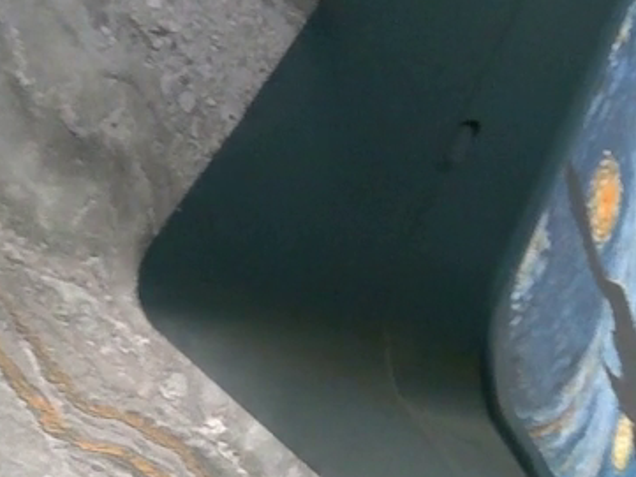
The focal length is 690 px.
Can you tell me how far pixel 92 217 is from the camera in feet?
0.41

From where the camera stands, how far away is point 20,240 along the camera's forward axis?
11.4 cm

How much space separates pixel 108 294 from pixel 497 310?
0.07 m

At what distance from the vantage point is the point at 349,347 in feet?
0.32

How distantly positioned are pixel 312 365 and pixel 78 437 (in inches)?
1.96

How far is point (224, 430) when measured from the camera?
151 millimetres

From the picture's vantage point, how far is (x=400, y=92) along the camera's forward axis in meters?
0.12

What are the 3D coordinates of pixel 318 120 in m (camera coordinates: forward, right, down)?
(0.130, 0.000, -0.022)

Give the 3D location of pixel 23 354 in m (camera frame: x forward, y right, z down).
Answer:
(0.115, -0.050, 0.020)

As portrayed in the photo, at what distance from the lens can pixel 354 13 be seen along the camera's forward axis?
0.15m

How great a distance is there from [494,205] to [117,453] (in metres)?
0.09

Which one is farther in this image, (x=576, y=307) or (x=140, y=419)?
(x=140, y=419)

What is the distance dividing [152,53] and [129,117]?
0.01 m

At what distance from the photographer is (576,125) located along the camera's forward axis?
3.82 inches

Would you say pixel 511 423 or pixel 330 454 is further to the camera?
pixel 330 454

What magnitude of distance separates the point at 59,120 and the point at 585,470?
10.5cm

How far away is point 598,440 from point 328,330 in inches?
1.99

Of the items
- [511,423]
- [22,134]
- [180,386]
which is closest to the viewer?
[511,423]

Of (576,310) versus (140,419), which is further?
(140,419)

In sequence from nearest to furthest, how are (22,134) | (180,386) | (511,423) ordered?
(511,423)
(22,134)
(180,386)

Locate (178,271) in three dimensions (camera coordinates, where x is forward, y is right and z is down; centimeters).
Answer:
(12.4, -2.5, 0.6)

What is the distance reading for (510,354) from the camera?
86mm

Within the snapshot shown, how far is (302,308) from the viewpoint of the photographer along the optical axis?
101 millimetres
